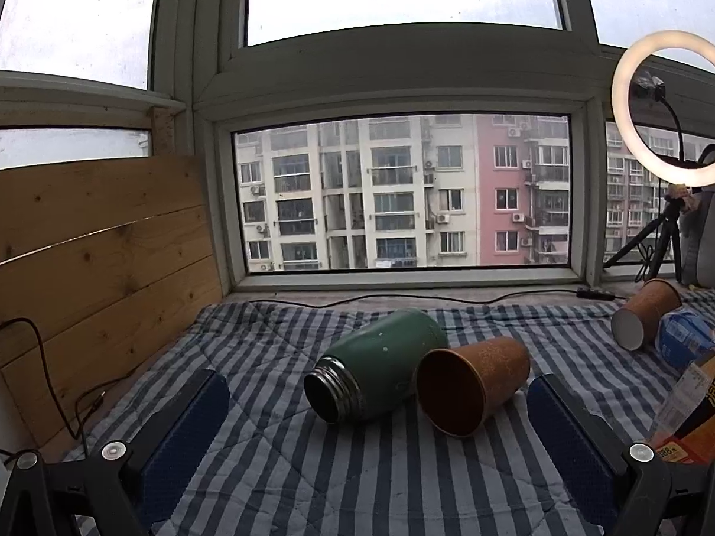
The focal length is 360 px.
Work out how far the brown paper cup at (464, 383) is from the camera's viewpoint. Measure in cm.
29.4 centimetres.
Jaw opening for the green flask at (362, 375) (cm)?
7.0 centimetres.
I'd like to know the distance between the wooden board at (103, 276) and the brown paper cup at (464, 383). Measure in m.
0.418 metres.
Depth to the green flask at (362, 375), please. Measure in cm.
26.6 centimetres.
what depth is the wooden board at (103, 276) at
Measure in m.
0.346 metres.
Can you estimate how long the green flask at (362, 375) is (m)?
0.130 metres.
